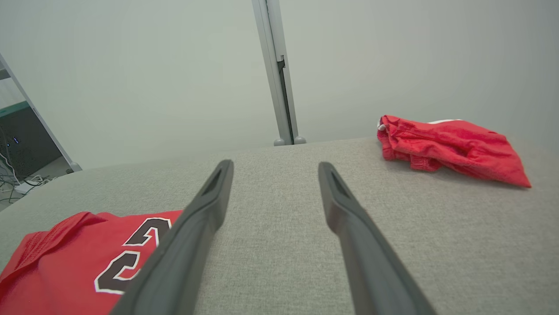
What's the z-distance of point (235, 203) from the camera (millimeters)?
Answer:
The camera is 298 mm from point (235, 203).
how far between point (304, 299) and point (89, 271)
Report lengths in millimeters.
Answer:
The distance is about 203 mm.
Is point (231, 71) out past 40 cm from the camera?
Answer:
Yes.
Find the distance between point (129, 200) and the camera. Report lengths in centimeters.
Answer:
Close to 35.4 cm.
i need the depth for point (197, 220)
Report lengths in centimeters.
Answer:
About 7.3 cm from the camera.
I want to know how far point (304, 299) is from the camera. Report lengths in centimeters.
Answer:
18.1 cm.
